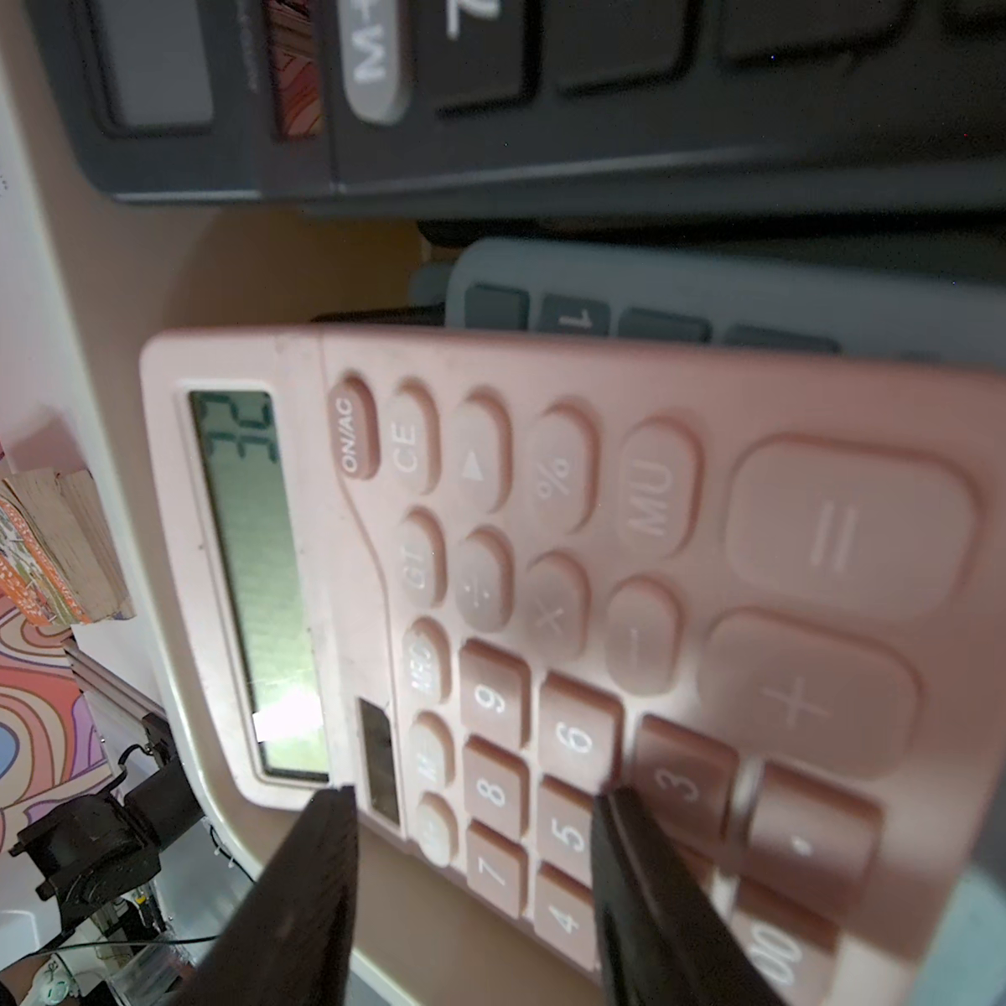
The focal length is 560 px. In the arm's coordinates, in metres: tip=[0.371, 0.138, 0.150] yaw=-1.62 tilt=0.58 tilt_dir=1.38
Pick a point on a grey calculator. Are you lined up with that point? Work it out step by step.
Grey calculator: at (753, 305)
Going straight down, the gripper lands at: (533, 760)
Error right in the image ≈ 0.023 m
Error up in the image ≈ 0.077 m
Image right, in the arm's axes = (cos(yaw), sin(yaw)) = (cos(-1.62), sin(-1.62)) = (-0.049, -0.999)
Image up, in the arm's axes = (-sin(yaw), cos(yaw)) = (0.999, -0.049)
Move = error right × image right + error up × image up = 0.023 × (-0.049, -0.999) + 0.077 × (0.999, -0.049) = (0.076, -0.027) m
New position = tip + move = (0.371, 0.138) + (0.076, -0.027) = (0.447, 0.111) m
Length of the move = √(0.076² + (-0.027)²) = 0.081 m
Lined up (within 0.02 m)? 0.081 ≥ 0.02, so no
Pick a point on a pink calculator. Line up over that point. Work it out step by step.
Pink calculator: at (579, 609)
Going straight down, the gripper lands at: (533, 760)
Error right in the image ≈ 0.007 m
Error up in the image ≈ 0.033 m
Image right, in the arm's axes = (cos(yaw), sin(yaw)) = (cos(-1.62), sin(-1.62)) = (-0.049, -0.999)
Image up, in the arm's axes = (-sin(yaw), cos(yaw)) = (0.999, -0.049)
Move = error right × image right + error up × image up = 0.007 × (-0.049, -0.999) + 0.033 × (0.999, -0.049) = (0.033, -0.009) m
New position = tip + move = (0.371, 0.138) + (0.033, -0.009) = (0.404, 0.129) m
Length of the move = √(0.033² + (-0.009)²) = 0.034 m
Lined up already (within 0.02 m)? 0.034 ≥ 0.02, so no
